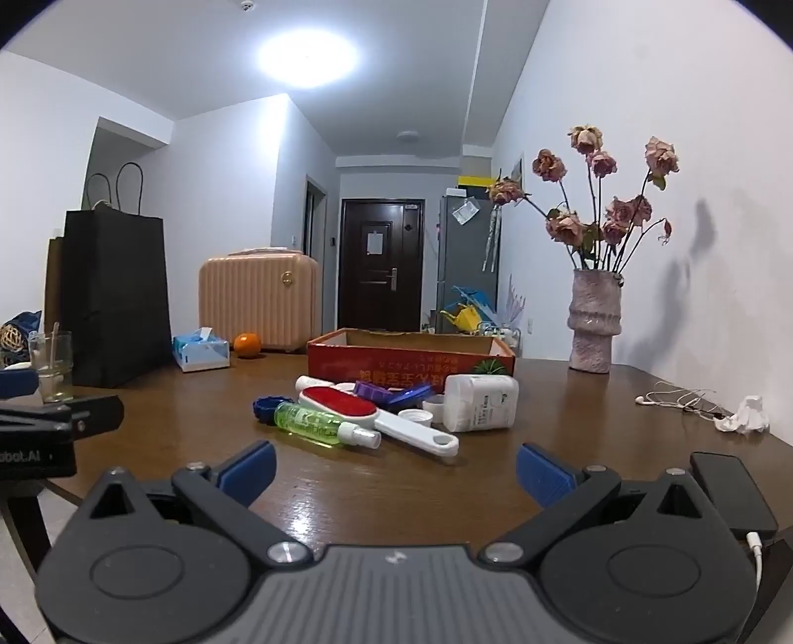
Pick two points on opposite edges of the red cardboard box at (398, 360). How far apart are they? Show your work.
True size: about 32.8 cm
Opposite edges: (307, 355), (514, 367)
Size in pixels = sqrt((514 - 307)^2 + (367 - 355)^2) = 207 px
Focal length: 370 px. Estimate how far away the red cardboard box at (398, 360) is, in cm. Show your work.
Distance from the camera = focal length * true size / size in pixels = 370 * 32.8 / 207 = 58.6 cm
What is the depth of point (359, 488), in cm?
29.9
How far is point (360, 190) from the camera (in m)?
4.90
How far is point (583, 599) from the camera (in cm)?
4.4
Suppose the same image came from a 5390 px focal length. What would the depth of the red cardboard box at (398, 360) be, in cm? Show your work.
Distance from the camera = focal length * true size / size in pixels = 5390 * 32.8 / 207 = 854.1 cm
